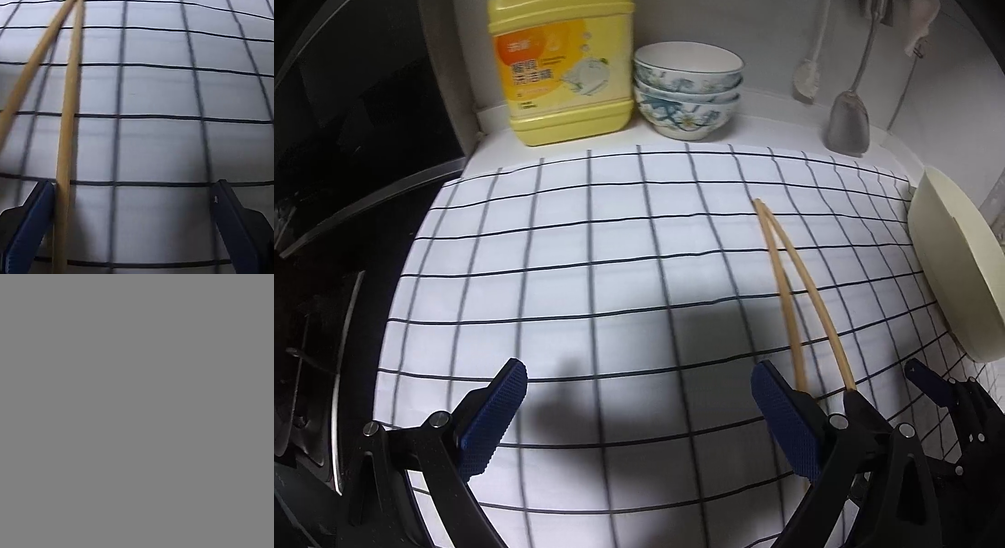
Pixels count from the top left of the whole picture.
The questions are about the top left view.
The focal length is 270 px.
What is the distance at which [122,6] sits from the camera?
0.198 metres

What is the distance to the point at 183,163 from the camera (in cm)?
13.4

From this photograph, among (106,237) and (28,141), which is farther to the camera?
(28,141)

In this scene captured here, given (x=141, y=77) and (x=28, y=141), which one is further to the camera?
(x=141, y=77)

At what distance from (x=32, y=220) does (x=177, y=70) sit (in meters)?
0.123

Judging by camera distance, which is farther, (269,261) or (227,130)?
(227,130)

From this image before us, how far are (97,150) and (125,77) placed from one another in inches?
2.00

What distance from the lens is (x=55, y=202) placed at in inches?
4.54

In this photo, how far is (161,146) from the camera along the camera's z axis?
138 mm

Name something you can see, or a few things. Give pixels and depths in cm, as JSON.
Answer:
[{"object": "checked cloth", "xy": [175, 95], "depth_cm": 15.5}]

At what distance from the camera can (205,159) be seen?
13.6cm

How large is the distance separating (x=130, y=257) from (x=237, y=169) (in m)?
0.070

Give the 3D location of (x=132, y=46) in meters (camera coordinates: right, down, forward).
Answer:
(-0.003, -0.061, 0.174)

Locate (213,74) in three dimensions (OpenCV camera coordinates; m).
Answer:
(0.050, -0.040, 0.166)

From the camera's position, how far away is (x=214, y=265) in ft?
0.356

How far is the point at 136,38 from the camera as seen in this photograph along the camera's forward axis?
17.8cm

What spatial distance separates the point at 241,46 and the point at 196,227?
13.6 centimetres

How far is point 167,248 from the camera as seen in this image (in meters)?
0.112
